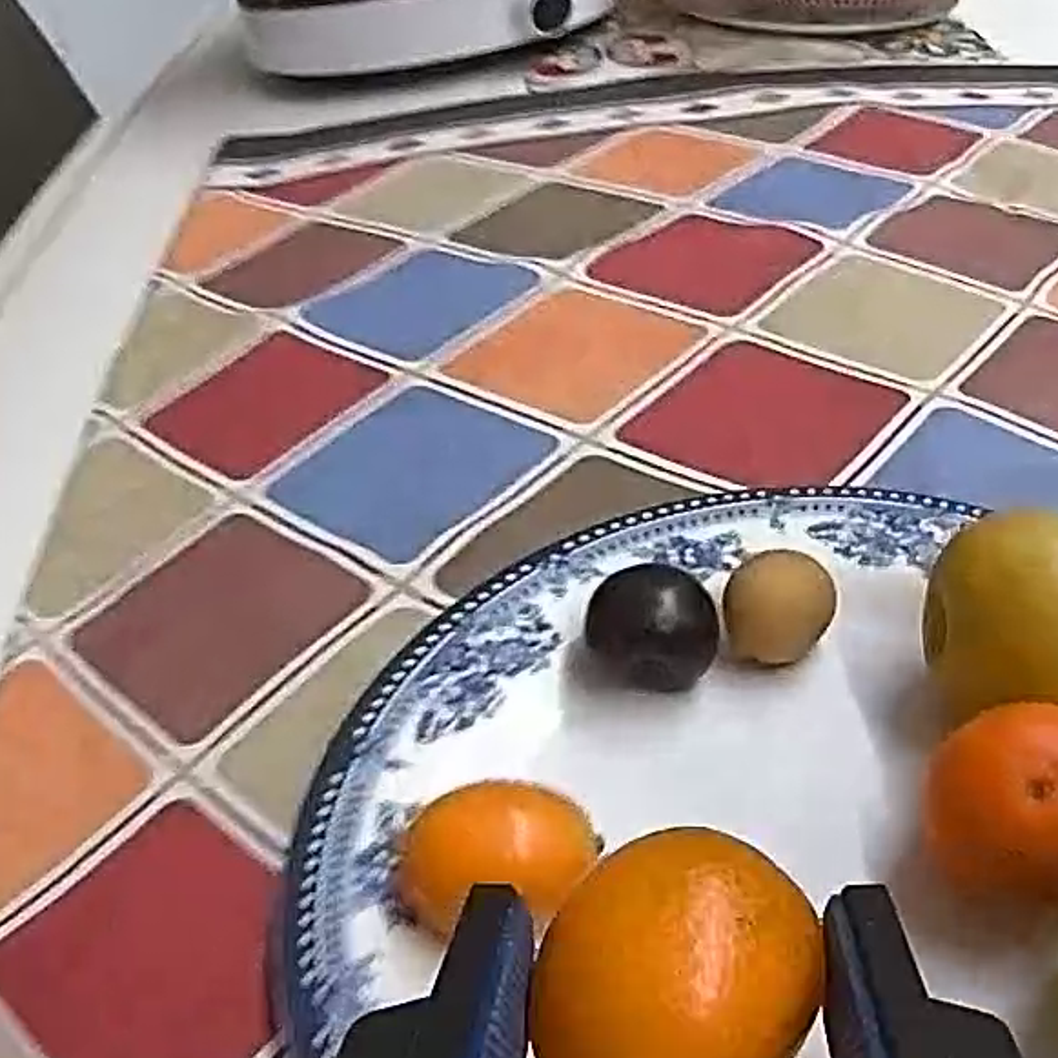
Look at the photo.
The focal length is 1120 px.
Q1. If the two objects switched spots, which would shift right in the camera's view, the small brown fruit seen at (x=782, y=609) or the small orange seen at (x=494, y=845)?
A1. the small orange

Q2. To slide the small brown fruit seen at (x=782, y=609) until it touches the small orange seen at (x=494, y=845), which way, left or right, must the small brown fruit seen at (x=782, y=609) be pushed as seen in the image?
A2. left

